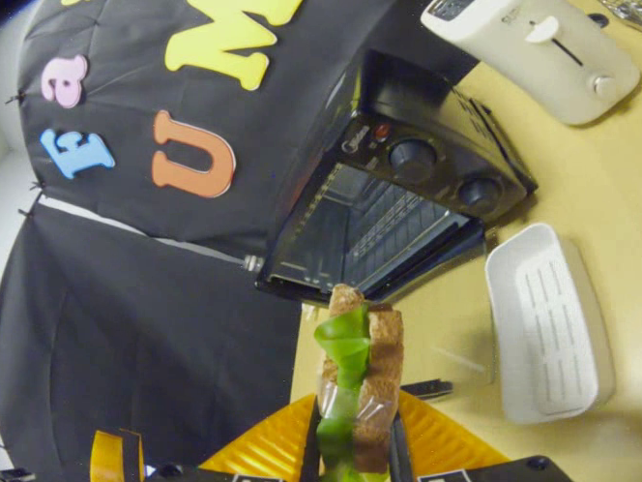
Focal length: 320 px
What's the distance to the surface at column 198, row 251 from the camera position? Reply in plain English. Approximately 110.0 cm.
What depth does the camera see the surface at column 550, row 152 at? Reply in plain English. Looks like 24.5 cm.
How far is the surface at column 281, row 59 from where the picture was taken? Reply in plain English. 58.6 cm, roughly.
How much is the distance from the surface at column 550, row 152 to the surface at column 223, row 281? Reply in plain English. Somewhere around 114.1 cm.
